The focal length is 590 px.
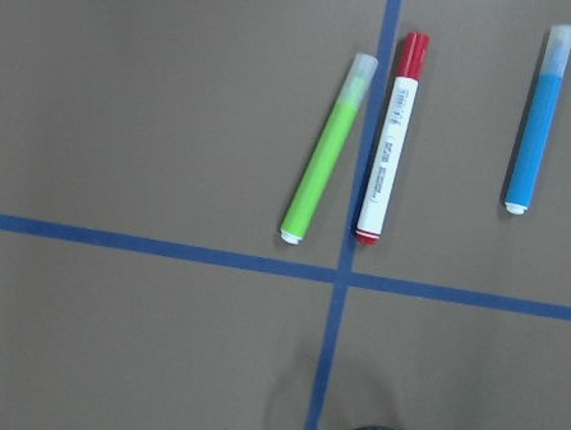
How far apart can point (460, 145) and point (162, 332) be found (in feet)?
0.785

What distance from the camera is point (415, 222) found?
41.6 cm

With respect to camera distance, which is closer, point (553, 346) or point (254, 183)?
point (254, 183)

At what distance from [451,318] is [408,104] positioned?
6.07 inches

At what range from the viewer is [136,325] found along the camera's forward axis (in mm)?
389

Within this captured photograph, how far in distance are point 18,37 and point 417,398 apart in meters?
0.360

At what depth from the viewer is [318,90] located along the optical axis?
0.394 metres

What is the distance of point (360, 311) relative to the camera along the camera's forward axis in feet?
1.365

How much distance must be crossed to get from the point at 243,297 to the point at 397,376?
0.409 ft

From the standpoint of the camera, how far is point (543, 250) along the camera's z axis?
0.435 metres

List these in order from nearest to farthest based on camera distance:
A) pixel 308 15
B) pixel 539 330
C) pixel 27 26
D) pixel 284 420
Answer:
1. pixel 27 26
2. pixel 308 15
3. pixel 284 420
4. pixel 539 330

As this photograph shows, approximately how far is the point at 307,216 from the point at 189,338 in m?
0.112

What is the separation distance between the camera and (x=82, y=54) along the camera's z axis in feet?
1.192

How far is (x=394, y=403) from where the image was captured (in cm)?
42.8

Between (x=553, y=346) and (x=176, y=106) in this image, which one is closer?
(x=176, y=106)

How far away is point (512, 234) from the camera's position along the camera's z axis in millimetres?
430

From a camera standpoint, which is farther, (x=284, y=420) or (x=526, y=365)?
(x=526, y=365)

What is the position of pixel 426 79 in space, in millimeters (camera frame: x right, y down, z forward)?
(96, -92, 406)

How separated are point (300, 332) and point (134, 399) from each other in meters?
0.119

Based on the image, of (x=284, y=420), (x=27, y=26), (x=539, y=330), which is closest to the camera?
(x=27, y=26)

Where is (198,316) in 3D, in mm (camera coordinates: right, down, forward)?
(-58, 67, 396)

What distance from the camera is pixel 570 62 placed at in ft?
1.389

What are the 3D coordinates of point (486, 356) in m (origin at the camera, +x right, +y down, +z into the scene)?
(0.143, 0.101, 0.437)
